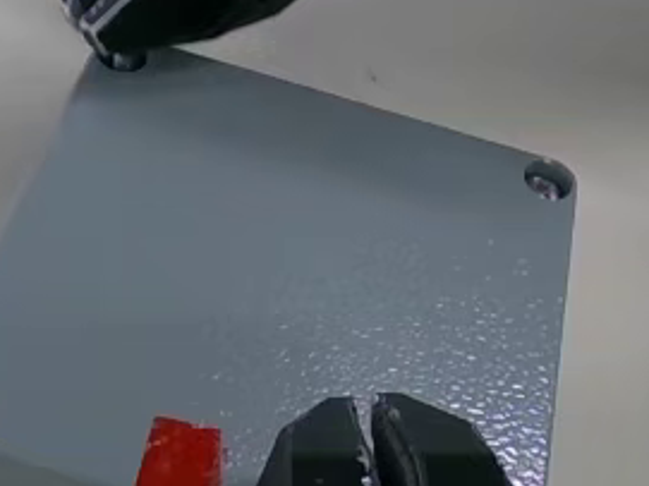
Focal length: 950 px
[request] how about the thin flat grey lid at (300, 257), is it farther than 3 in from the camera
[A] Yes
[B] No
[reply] A
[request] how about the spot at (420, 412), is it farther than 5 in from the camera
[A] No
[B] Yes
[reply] A
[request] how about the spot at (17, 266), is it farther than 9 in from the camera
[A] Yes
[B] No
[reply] B
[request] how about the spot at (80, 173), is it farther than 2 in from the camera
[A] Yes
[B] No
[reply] A
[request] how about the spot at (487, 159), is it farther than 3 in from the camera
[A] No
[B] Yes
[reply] B
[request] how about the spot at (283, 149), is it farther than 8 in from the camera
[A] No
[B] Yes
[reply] A
